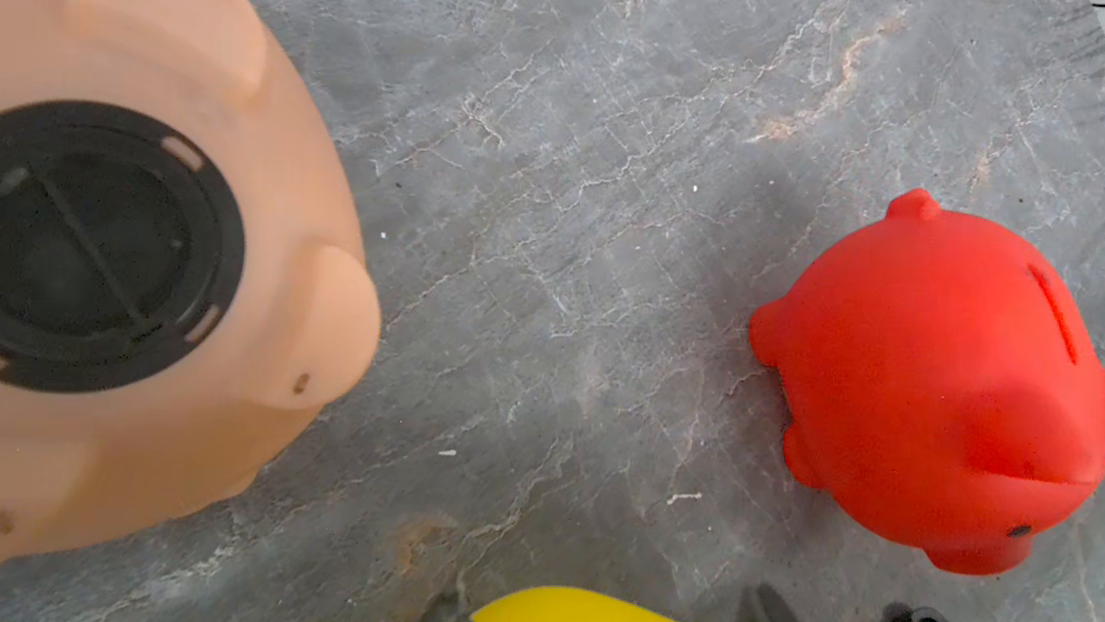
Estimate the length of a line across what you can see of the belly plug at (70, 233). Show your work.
True size ≈ 4.4 cm
Edge pixels: (70, 101), (70, 393)
Size in the image = 393 - 101 = 292 px
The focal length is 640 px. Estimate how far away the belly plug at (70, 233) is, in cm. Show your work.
Depth = focal length · true size / size in the image = 640 · 4.4 / 292 = 9.6 cm
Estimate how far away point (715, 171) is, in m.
0.296
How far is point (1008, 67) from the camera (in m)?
0.447
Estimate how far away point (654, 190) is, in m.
0.278
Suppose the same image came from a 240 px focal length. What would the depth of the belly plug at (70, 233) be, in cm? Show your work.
Depth = focal length · true size / size in the image = 240 · 4.4 / 292 = 3.6 cm
